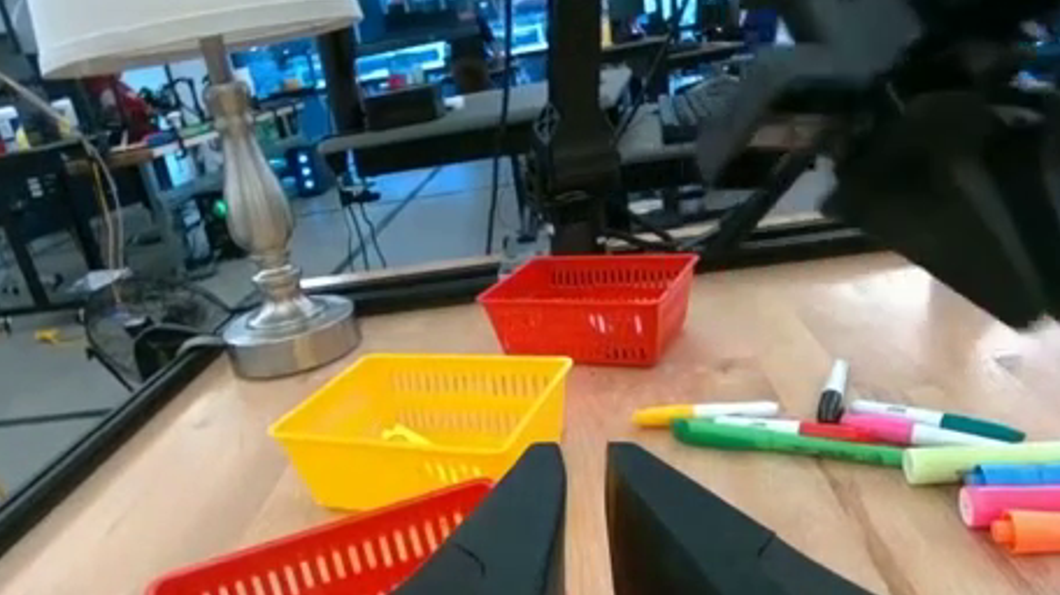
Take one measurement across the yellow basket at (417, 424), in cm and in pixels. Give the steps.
Real size ≈ 17.1 cm
Opposite edges: (270, 431), (561, 431)
Size in the image = 561 − 270 = 291 px
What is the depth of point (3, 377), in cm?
361.9
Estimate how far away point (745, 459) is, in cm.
43.8
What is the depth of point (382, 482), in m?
0.423
